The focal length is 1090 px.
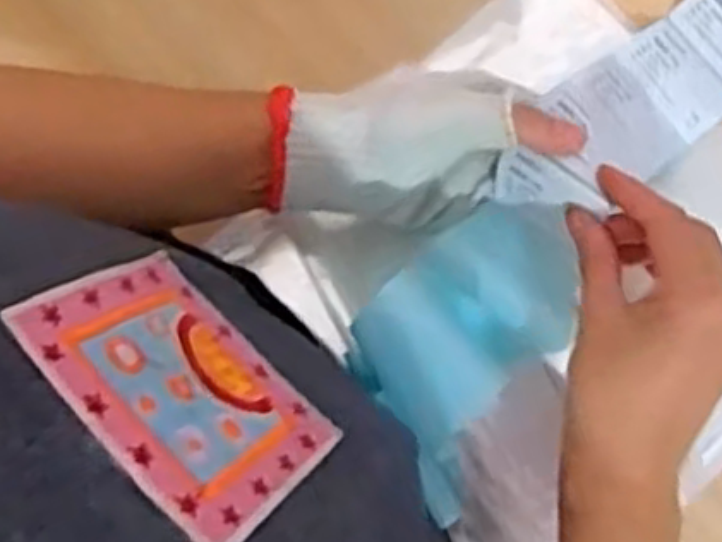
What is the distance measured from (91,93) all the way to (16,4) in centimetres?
15.3

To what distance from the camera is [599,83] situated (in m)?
0.500

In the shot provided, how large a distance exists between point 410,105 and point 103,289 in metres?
0.186

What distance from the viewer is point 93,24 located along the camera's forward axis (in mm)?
573

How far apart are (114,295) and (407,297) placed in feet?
0.504

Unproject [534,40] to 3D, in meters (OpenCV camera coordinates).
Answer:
(0.087, -0.116, 0.535)

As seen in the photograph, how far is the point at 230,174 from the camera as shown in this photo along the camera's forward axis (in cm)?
47.3

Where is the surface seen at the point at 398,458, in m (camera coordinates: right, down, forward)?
(0.014, 0.060, 0.368)

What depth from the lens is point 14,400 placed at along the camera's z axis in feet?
0.905

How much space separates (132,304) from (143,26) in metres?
0.286

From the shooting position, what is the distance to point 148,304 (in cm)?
32.7

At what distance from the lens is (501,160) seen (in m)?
0.486

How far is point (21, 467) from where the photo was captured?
26.8cm

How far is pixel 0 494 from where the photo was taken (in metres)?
0.259

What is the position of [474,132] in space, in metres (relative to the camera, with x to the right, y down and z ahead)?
(0.049, -0.059, 0.461)

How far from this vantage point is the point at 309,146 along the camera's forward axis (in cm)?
46.7

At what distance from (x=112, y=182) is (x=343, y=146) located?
0.308 ft
